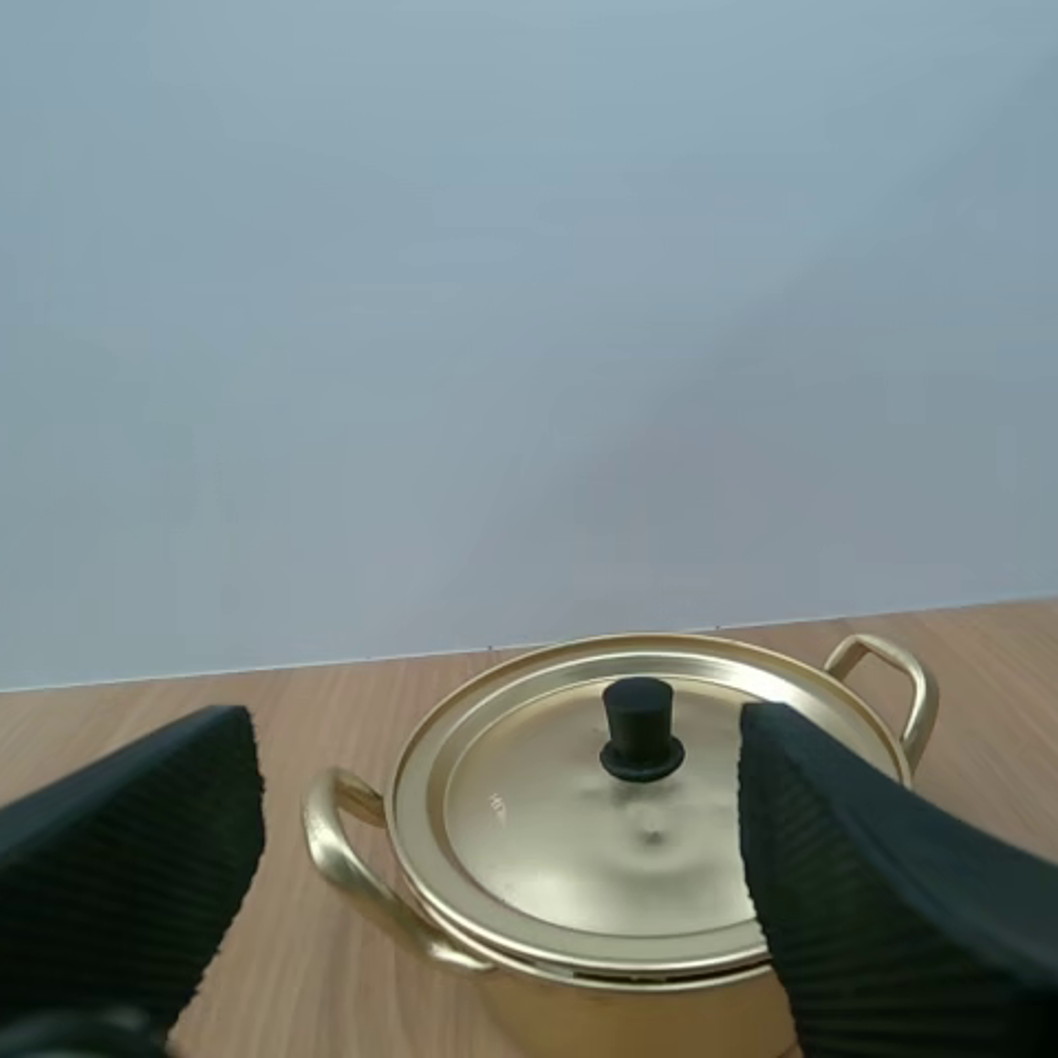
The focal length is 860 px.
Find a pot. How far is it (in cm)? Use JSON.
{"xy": [560, 821], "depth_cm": 25.8}
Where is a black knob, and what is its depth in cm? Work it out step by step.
Pixel: (644, 750)
Endpoints: (642, 677), (642, 781)
Apparent size = 781 − 677 = 104 px
True size ≈ 3.2 cm
Depth = focal length × true size / apparent size = 860 × 3.2 / 104 = 26.5 cm
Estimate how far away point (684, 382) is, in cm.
46.1
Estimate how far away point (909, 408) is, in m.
0.478
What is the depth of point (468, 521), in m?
0.478
